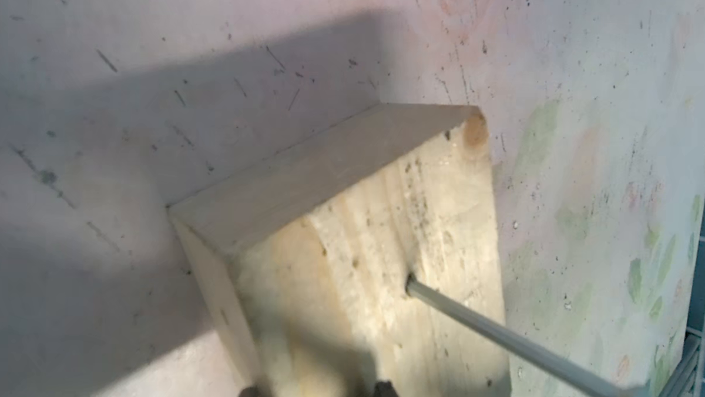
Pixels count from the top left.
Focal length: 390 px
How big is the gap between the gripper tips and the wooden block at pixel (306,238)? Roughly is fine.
Around 0.04 m

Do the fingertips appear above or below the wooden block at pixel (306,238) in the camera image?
Below

